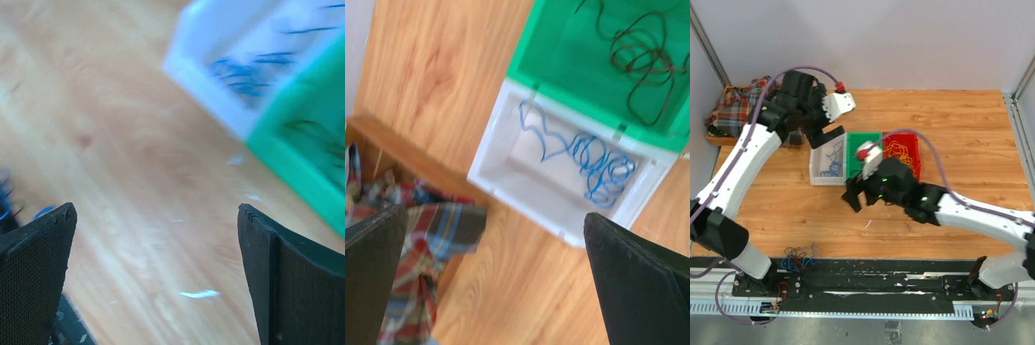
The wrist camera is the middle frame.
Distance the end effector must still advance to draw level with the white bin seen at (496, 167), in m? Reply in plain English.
The fingertips would draw level with the white bin seen at (496, 167) after a forward move of 0.178 meters.
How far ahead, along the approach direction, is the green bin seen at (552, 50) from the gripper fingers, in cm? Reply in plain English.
The along-axis distance from the fingertips to the green bin seen at (552, 50) works out to 25.3 centimeters.
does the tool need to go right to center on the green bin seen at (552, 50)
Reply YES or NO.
YES
